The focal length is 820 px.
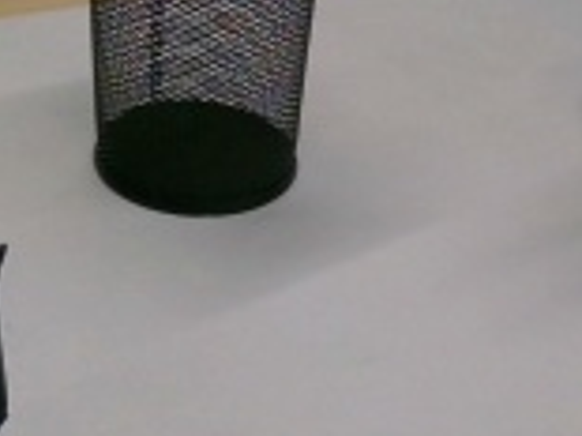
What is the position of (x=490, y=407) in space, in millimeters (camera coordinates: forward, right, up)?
(246, 61, -58)

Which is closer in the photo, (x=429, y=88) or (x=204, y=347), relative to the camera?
(x=204, y=347)

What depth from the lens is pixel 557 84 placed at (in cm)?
45.3

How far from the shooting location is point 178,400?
23.6 centimetres

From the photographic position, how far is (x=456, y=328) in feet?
0.902

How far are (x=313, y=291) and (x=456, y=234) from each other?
7.2 cm

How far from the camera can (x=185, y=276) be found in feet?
0.927

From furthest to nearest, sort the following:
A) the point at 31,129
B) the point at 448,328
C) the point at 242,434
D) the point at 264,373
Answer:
the point at 31,129
the point at 448,328
the point at 264,373
the point at 242,434

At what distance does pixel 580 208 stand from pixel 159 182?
179mm

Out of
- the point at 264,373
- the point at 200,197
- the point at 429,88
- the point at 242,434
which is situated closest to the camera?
the point at 242,434

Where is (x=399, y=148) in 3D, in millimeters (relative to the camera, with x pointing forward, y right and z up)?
(375, 50, 31)

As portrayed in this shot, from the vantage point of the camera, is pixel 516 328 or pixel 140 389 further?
pixel 516 328

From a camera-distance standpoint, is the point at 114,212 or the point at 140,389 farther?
the point at 114,212

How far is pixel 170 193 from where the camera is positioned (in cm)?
30.9

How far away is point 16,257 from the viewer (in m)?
0.282

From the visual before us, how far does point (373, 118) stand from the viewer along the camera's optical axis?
395 millimetres

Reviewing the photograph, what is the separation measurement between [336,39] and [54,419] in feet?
1.002

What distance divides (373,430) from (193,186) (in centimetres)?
12.0

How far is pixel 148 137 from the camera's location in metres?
0.298

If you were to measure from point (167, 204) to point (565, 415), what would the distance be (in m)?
0.161

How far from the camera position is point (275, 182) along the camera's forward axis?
0.325 meters

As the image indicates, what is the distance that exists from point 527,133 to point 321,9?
0.169 metres

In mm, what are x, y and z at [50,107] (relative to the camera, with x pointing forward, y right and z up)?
(372, -108, 49)
